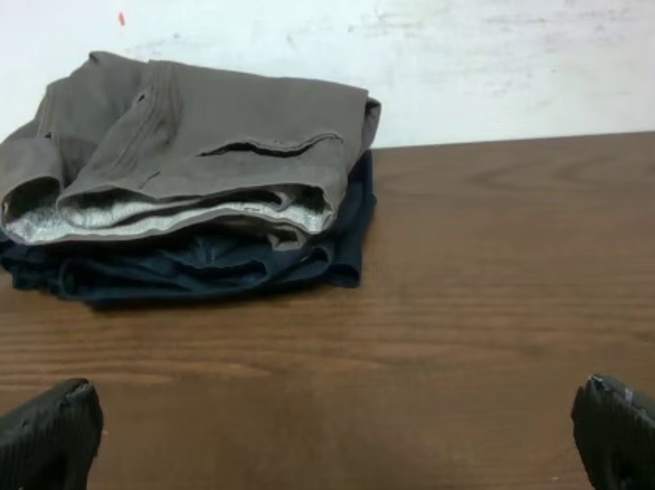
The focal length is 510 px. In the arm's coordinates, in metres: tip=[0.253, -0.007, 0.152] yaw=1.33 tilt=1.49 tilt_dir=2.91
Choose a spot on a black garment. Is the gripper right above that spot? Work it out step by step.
Black garment: at (205, 262)
Where the gripper would land: below the picture
Gap right in the picture ≈ -0.097 m
Gap up in the picture ≈ 0.221 m
Picture right, in the arm's axes = (cos(yaw), sin(yaw)) = (cos(1.33), sin(1.33)) = (0.238, 0.971)
Picture up, in the arm's axes = (-sin(yaw), cos(yaw)) = (-0.971, 0.238)
Move = gap right * picture right + gap up * picture up = -0.097 * (0.238, 0.971) + 0.221 * (-0.971, 0.238) = (-0.238, -0.042) m
New position = tip + move = (0.253, -0.007) + (-0.238, -0.042) = (0.015, -0.049) m
Length of the move = sqrt((-0.238)^2 + (-0.042)^2) = 0.242 m
Lined up (within 0.02 m)? 0.242 >= 0.02, so no
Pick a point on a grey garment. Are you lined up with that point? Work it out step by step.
Grey garment: at (165, 146)
Where the gripper would land: below the picture
Gap right in the picture ≈ -0.149 m
Gap up in the picture ≈ 0.328 m
Picture right, in the arm's axes = (cos(yaw), sin(yaw)) = (cos(1.33), sin(1.33)) = (0.238, 0.971)
Picture up, in the arm's axes = (-sin(yaw), cos(yaw)) = (-0.971, 0.238)
Move = gap right * picture right + gap up * picture up = -0.149 * (0.238, 0.971) + 0.328 * (-0.971, 0.238) = (-0.354, -0.067) m
New position = tip + move = (0.253, -0.007) + (-0.354, -0.067) = (-0.101, -0.074) m
Length of the move = sqrt((-0.354)^2 + (-0.067)^2) = 0.360 m
Lined up (within 0.02 m)? 0.360 >= 0.02, so no
